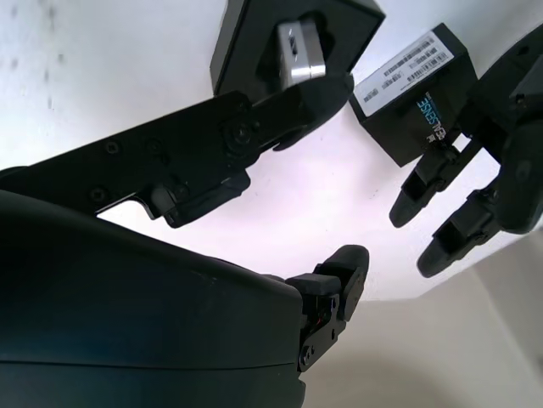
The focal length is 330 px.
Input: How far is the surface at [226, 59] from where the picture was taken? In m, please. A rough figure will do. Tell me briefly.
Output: Roughly 0.21 m.
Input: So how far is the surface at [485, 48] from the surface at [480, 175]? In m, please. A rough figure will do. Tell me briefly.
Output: Best guess: 0.23 m.
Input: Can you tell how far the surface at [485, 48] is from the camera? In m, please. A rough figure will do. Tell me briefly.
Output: Estimated at 0.29 m.
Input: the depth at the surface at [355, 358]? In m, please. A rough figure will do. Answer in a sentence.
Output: I'd estimate 1.17 m.
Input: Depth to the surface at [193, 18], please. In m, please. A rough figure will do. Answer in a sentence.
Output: I'd estimate 0.22 m.
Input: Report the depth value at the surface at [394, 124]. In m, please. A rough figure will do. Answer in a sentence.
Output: It's 0.29 m away.
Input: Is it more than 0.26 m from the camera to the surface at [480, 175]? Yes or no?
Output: yes
